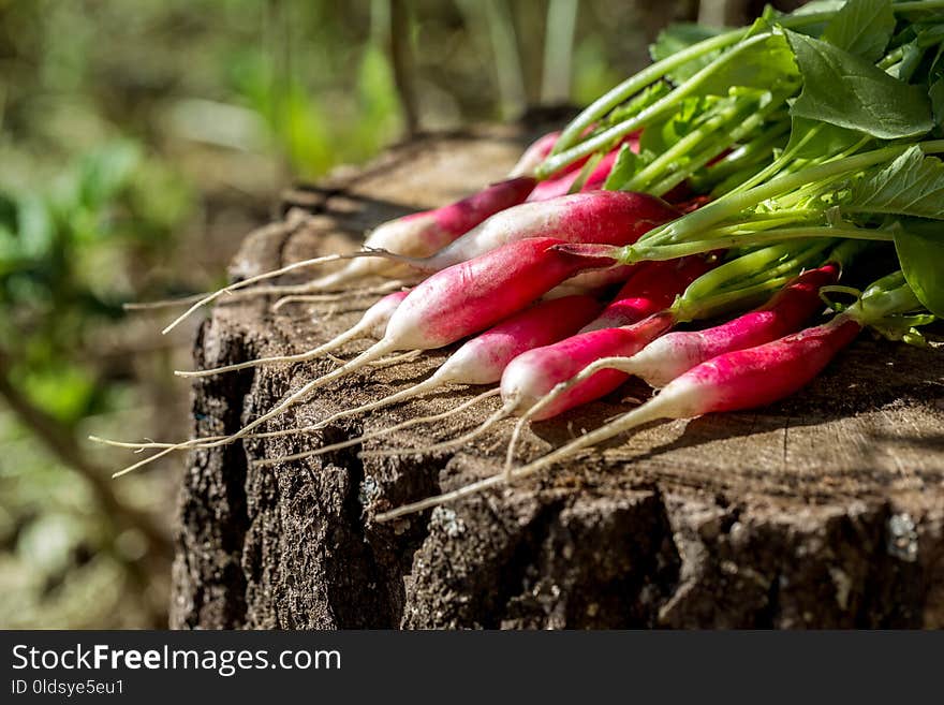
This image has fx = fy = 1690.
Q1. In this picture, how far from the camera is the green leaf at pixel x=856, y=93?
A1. About 41.7 cm from the camera.

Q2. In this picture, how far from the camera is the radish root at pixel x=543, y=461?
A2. About 36.9 cm from the camera.

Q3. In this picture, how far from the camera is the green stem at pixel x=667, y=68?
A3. About 46.3 cm from the camera.

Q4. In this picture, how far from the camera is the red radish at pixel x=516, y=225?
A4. About 44.4 cm from the camera.

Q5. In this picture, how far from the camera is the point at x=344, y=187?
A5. About 58.8 cm from the camera.

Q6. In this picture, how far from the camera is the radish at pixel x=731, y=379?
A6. About 39.2 cm from the camera.

